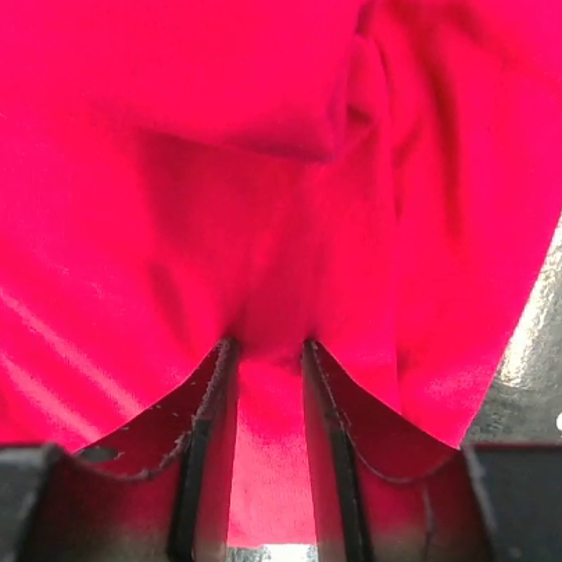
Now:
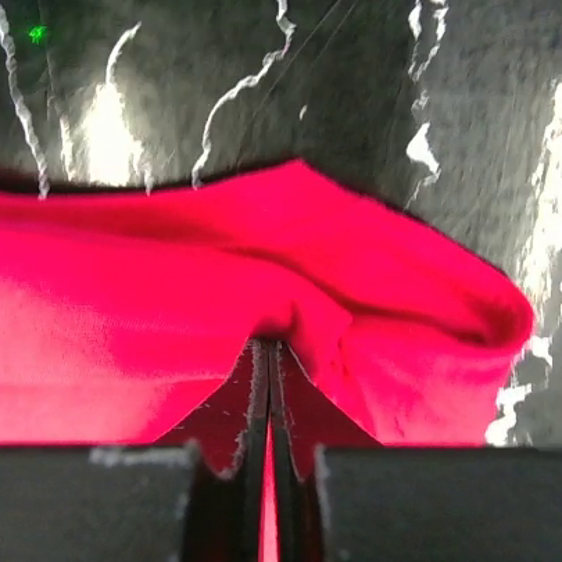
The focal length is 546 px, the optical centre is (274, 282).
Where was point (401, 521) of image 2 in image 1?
on the gripper
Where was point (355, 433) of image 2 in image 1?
on the gripper
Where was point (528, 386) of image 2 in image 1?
hidden
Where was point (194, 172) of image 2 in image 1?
hidden
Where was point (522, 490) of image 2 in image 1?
on the gripper
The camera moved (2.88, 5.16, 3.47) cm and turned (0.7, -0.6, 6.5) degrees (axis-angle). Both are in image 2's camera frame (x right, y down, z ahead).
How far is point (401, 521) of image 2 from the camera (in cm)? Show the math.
Same point in image 1: it moves with the camera, so can't triangulate
Depth by eye ~ 3.1 cm
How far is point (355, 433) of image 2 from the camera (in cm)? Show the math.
Same point in image 1: it moves with the camera, so can't triangulate
Depth by eye ~ 8.5 cm
